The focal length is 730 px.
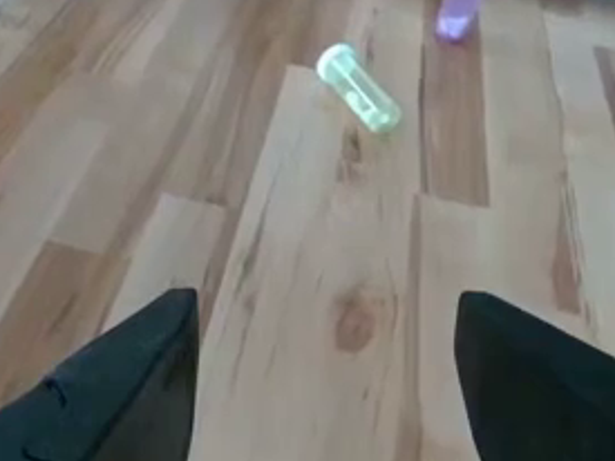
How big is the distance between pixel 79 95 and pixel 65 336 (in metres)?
0.174

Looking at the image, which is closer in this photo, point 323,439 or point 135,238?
point 323,439

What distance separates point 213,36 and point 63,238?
20.4cm

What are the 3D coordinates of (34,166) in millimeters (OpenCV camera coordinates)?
(-146, -34, 378)

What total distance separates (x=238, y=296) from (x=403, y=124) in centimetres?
17.5

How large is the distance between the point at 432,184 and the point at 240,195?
0.112 meters

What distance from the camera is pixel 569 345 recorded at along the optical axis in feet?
0.289

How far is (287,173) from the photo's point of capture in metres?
0.405

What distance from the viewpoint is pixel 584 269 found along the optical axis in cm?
38.8

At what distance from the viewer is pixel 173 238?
358mm

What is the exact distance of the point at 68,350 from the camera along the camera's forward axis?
1.003ft

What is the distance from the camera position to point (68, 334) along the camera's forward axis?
311 mm

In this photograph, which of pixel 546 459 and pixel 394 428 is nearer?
pixel 546 459

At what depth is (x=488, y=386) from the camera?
9.5 cm

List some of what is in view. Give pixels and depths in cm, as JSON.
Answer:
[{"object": "yellow-green bottle", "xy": [363, 88], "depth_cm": 45.0}]

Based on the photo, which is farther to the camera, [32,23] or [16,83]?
[32,23]

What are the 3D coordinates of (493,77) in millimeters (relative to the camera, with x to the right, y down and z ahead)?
(129, -107, 506)

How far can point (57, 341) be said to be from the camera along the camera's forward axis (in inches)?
12.09
